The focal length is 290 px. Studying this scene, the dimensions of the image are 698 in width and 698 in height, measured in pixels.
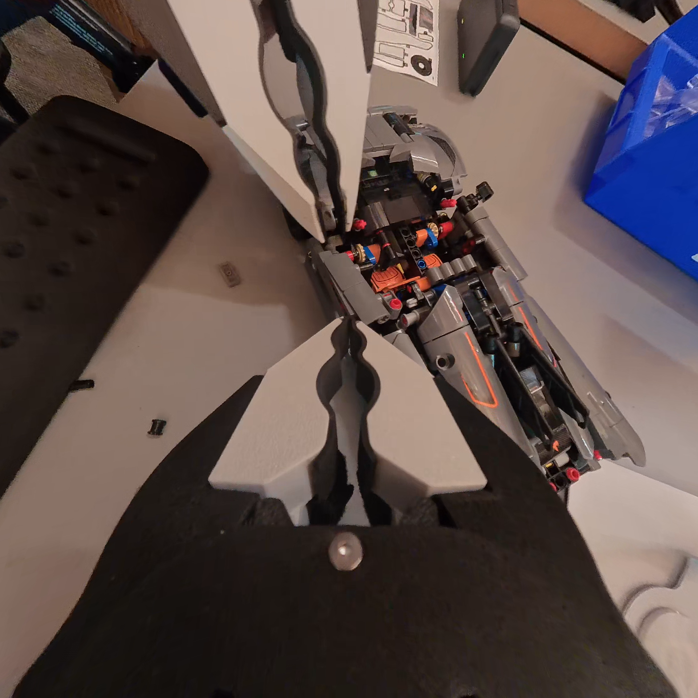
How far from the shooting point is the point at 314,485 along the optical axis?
7.2 cm

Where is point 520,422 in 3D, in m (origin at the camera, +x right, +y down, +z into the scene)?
(0.085, 0.036, 0.146)

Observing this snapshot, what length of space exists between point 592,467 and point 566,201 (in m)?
0.26

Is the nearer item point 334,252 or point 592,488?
point 334,252

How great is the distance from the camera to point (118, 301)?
0.566 feet

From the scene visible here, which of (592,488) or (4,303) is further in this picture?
(592,488)

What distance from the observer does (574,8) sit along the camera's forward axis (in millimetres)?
325

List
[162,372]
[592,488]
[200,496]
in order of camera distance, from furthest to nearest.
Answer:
1. [592,488]
2. [162,372]
3. [200,496]

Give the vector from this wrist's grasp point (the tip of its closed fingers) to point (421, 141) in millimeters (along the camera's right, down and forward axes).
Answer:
(47, -121, 40)

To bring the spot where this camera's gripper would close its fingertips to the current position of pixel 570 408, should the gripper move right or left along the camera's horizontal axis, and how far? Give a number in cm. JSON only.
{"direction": "right", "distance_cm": 10.9}

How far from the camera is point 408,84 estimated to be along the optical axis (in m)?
0.28

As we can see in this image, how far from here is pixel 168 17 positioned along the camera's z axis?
9.4 centimetres

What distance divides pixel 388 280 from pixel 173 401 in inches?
5.75

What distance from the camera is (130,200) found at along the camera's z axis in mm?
177

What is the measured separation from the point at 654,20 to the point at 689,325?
1.229 ft

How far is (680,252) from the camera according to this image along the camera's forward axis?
287 mm

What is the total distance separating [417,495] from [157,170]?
233 mm

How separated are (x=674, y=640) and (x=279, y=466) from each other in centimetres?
30.9

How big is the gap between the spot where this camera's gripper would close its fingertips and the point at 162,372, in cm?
11.9

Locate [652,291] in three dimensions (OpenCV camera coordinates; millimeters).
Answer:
(295, -56, 285)

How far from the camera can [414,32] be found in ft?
0.98

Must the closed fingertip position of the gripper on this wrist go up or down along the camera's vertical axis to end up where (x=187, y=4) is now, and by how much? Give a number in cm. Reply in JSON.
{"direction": "up", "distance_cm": 9.6}

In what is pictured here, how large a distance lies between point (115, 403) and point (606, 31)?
0.60 metres

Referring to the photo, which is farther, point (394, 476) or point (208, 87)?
point (208, 87)

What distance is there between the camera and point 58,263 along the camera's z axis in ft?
0.52

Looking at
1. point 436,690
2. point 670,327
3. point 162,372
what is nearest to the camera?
point 436,690

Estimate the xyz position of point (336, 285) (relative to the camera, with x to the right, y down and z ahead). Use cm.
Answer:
(-0.7, -3.4, 15.6)
